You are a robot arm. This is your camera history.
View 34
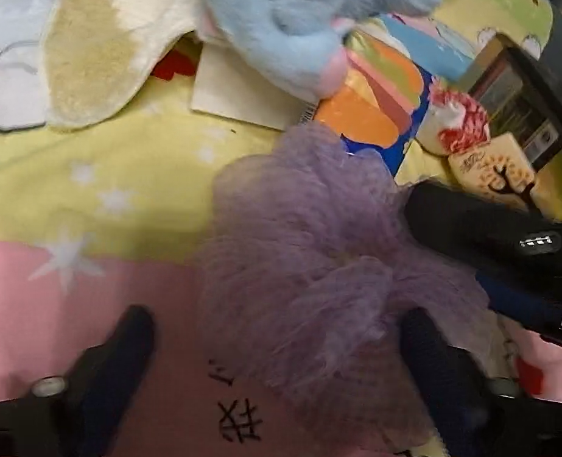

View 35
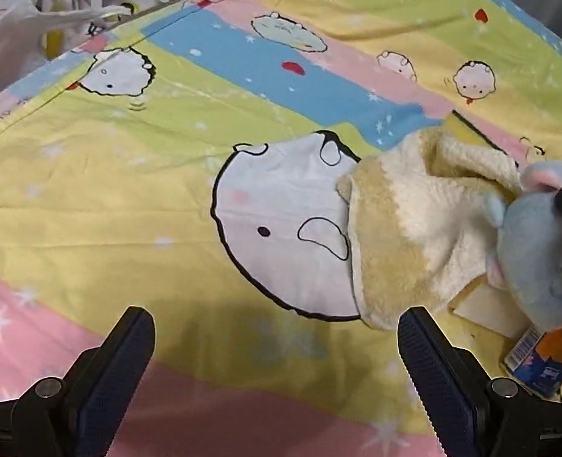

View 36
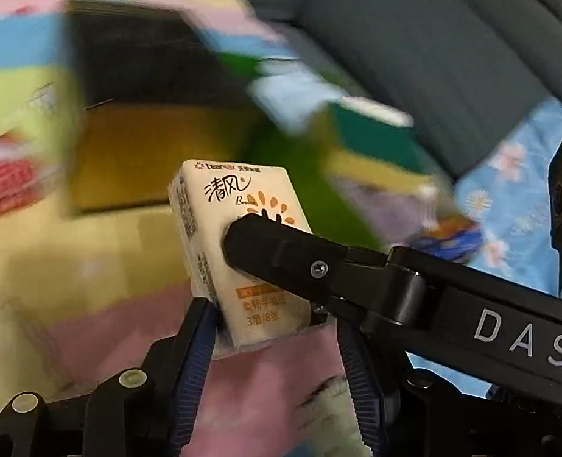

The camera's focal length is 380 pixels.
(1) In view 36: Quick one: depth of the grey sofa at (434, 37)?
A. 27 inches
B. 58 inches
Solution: A
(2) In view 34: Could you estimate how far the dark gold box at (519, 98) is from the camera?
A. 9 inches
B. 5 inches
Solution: A
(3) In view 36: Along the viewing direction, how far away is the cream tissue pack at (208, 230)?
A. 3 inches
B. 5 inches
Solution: B
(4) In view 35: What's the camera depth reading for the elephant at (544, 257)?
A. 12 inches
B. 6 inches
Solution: B
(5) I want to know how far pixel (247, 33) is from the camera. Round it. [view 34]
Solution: 5 inches
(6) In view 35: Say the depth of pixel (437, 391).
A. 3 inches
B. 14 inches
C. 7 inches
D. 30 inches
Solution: A
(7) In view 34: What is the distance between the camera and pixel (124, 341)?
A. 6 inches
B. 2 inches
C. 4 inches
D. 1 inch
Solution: C
